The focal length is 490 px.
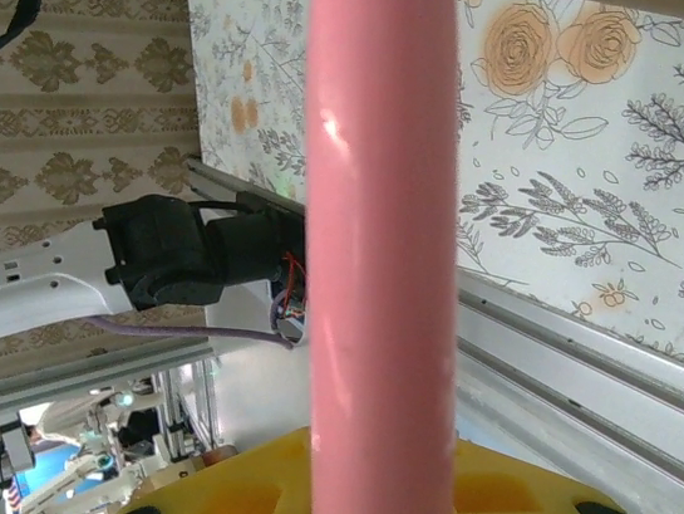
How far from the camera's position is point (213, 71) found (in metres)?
0.56

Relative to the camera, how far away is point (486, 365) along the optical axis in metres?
0.27

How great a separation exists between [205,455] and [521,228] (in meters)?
0.67

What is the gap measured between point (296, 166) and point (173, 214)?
110 mm

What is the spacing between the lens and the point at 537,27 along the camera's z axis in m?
0.21

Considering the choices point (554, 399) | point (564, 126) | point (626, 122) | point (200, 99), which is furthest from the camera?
point (200, 99)

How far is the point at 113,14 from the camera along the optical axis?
62.8 cm

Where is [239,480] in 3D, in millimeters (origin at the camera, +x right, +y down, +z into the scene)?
(-15, 32, 71)

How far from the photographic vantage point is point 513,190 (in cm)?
23.4

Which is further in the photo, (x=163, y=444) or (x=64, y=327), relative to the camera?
(x=163, y=444)

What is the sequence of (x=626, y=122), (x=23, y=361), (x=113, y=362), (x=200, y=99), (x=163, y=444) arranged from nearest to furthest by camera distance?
(x=626, y=122) → (x=200, y=99) → (x=23, y=361) → (x=113, y=362) → (x=163, y=444)

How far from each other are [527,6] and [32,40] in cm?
60.7

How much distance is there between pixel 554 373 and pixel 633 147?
0.361 feet

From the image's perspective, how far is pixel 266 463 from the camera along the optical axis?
76 millimetres

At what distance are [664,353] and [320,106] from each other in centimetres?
19.5

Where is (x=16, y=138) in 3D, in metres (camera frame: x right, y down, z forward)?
(-0.397, -0.144, 0.610)

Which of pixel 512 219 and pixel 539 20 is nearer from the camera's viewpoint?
pixel 539 20

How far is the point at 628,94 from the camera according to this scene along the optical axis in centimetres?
18.1

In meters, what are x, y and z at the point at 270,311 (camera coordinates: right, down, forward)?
(-0.078, 0.059, 0.539)

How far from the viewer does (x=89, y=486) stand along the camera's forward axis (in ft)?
3.92

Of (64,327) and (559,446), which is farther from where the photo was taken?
(64,327)

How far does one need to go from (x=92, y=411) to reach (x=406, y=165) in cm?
131.0

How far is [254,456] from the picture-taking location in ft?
0.26
